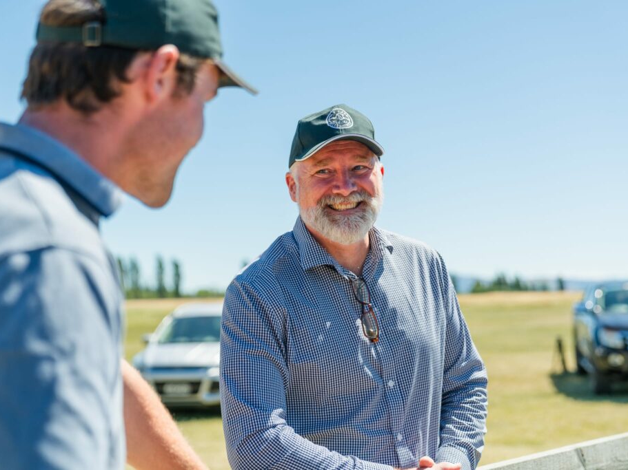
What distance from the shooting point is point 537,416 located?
11.1 metres

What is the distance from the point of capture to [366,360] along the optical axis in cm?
263

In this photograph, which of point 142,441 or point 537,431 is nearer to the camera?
point 142,441

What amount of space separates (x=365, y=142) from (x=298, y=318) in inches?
30.5

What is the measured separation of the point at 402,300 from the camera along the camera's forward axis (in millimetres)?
2836

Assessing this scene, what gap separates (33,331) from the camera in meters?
0.93

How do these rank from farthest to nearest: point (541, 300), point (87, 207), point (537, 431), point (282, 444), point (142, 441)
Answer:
1. point (541, 300)
2. point (537, 431)
3. point (282, 444)
4. point (142, 441)
5. point (87, 207)

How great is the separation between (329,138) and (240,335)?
85cm

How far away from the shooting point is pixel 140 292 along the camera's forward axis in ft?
217

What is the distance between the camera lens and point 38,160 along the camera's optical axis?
1104mm

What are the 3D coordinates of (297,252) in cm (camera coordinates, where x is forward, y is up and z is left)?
(287, -7, 6)

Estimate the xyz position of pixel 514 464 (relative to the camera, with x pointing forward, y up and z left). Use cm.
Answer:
(247, -77, -67)

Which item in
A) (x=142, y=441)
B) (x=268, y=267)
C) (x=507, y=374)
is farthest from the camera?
(x=507, y=374)

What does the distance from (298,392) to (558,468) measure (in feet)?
3.11

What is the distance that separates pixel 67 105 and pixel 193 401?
1108cm

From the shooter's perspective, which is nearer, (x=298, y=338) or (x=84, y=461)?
(x=84, y=461)

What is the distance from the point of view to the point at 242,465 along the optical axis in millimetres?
2387

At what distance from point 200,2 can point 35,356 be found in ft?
2.33

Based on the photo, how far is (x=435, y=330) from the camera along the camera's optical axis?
2.84 meters

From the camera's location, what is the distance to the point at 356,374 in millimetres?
2572

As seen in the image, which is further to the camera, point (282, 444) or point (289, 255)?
point (289, 255)

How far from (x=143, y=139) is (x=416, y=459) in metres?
1.80

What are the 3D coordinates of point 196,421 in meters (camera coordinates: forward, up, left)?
(11.50, -2.89, 1.82)
